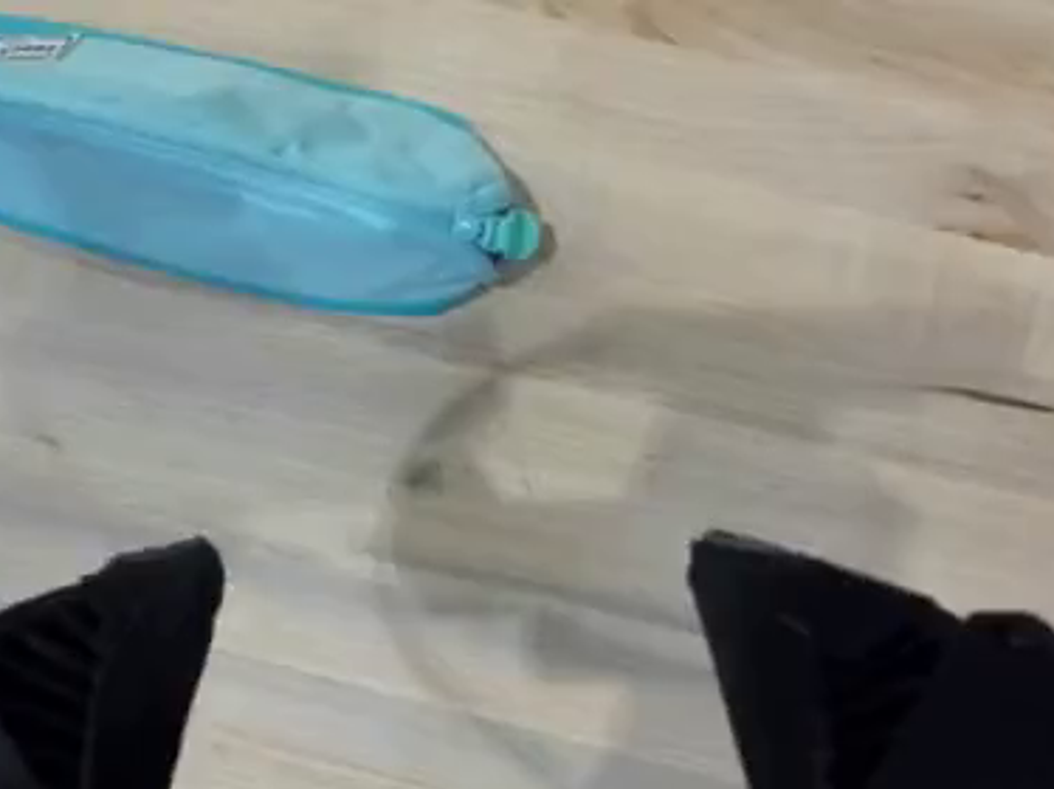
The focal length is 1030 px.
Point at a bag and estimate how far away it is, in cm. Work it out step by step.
Position in the image: (198, 193)
Edge pixels: (163, 269), (214, 55)
Apparent size = √((214 - 163)² + (269 - 55)²) = 220 px
Real size ≈ 7.9 cm
Depth = focal length × real size / apparent size = 1030 × 7.9 / 220 = 37.0 cm
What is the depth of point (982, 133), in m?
0.395
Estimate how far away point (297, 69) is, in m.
0.410
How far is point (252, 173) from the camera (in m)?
0.334
